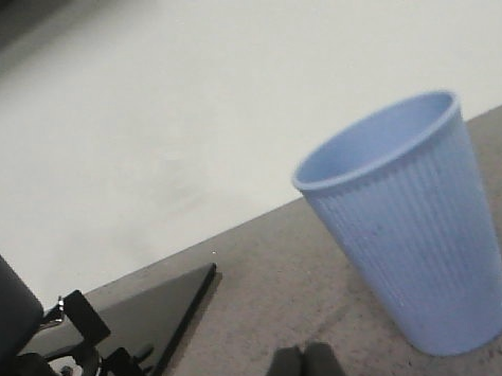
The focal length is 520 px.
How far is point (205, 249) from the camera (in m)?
0.59
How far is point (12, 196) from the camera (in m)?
0.63
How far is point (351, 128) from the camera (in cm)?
27.2
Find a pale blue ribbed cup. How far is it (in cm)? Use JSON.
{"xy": [393, 185], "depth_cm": 20.5}
